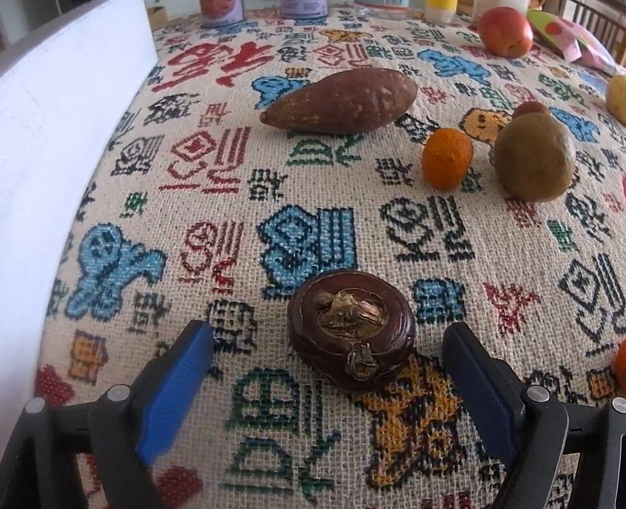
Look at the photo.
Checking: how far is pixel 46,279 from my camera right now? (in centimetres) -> ~12.8 centimeters
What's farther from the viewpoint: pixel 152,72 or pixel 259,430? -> pixel 152,72
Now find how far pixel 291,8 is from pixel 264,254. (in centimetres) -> ~37.1 centimeters
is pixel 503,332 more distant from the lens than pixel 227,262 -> no
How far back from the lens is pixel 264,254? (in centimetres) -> ~14.3 centimeters
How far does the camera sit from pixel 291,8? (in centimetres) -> ~33.7 centimeters
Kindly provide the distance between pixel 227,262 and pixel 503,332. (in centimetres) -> ~12.2 centimeters
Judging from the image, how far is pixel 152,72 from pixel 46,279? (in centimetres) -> ~25.8 centimeters
